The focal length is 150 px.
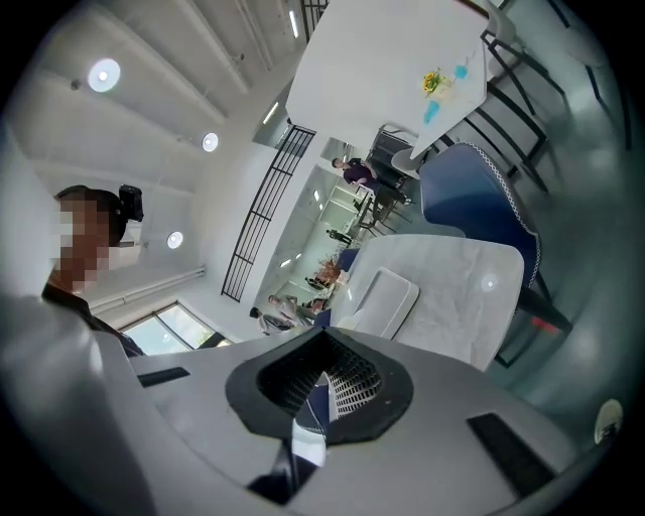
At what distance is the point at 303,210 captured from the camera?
5.03 meters

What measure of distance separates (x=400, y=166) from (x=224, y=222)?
4869 millimetres

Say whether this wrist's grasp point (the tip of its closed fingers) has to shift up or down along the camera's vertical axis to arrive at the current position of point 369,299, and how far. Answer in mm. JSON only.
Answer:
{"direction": "down", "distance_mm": 129}

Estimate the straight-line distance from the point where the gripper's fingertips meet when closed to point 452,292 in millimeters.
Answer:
292

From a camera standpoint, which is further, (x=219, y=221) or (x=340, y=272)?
(x=219, y=221)

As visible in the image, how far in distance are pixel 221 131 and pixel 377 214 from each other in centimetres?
555.1

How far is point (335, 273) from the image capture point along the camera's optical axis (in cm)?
109.3

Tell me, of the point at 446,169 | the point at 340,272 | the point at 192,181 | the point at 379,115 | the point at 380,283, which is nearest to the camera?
the point at 446,169

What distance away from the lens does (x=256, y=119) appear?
3685 millimetres

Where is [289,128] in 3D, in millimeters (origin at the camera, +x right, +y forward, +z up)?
(-1118, 4093, 4076)

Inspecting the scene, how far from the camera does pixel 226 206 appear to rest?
4.13 meters

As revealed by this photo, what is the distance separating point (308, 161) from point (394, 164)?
3433 millimetres

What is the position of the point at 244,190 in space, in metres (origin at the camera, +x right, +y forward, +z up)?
(-2.389, 4.088, 1.875)

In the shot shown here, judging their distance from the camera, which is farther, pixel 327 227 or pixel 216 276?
pixel 327 227

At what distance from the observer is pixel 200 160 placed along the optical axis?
3.55m

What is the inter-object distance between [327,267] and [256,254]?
3.92 metres

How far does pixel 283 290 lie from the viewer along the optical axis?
6974 millimetres

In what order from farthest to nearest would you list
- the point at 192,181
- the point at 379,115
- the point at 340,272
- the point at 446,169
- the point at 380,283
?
the point at 192,181, the point at 379,115, the point at 340,272, the point at 380,283, the point at 446,169

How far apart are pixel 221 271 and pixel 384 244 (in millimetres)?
5312

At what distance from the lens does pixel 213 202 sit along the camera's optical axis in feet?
13.39

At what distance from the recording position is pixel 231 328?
3627 millimetres

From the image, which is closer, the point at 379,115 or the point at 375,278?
the point at 375,278

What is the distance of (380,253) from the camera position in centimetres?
74.2

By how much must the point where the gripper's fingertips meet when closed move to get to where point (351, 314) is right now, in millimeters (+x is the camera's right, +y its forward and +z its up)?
(140, 604, -249)

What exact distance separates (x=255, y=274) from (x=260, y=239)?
112.5 centimetres

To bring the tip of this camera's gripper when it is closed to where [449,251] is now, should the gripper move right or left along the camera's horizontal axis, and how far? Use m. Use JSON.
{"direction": "right", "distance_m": 0.298}

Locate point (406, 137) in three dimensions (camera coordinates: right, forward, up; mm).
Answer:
(1508, 2187, 2118)
